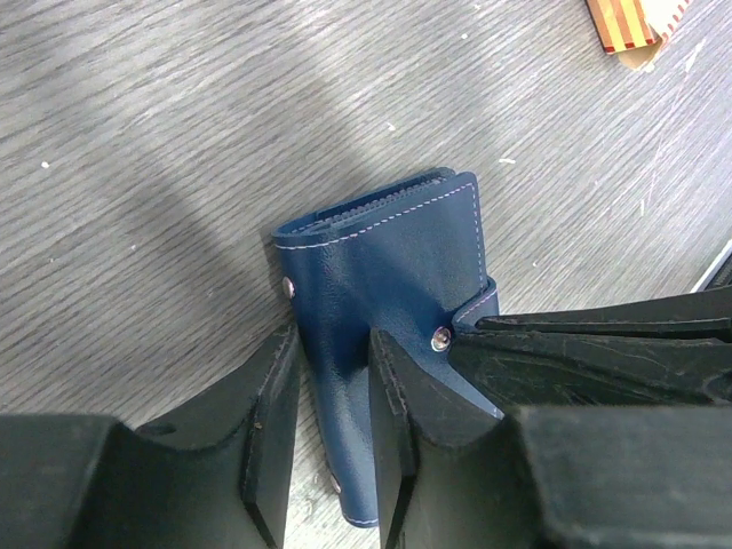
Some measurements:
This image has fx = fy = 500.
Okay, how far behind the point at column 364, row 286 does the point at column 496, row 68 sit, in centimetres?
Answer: 4.2 cm
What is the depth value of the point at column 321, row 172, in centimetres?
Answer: 14.7 cm
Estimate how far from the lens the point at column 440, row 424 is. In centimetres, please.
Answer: 7.6 cm
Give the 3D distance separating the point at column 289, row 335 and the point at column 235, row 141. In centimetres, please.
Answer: 5.4 cm
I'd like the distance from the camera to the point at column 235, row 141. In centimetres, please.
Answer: 12.9 cm
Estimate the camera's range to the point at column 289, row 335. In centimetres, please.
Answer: 13.3 cm
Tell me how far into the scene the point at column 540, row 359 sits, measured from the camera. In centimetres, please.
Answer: 13.2 cm
